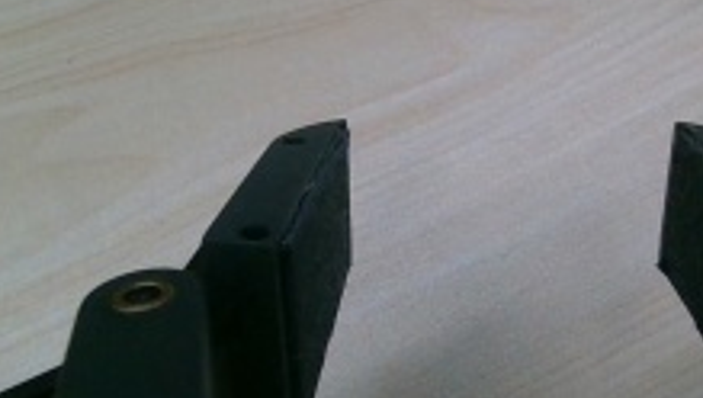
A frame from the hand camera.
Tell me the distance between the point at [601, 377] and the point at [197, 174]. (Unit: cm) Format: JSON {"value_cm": 9.3}
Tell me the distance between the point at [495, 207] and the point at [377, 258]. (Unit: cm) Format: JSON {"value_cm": 2.7}
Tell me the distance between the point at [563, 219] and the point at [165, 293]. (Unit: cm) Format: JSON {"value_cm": 8.9}
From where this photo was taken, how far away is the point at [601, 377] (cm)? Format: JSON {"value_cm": 12.3}
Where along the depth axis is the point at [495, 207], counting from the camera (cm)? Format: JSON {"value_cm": 14.2}
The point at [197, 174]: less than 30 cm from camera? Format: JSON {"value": true}
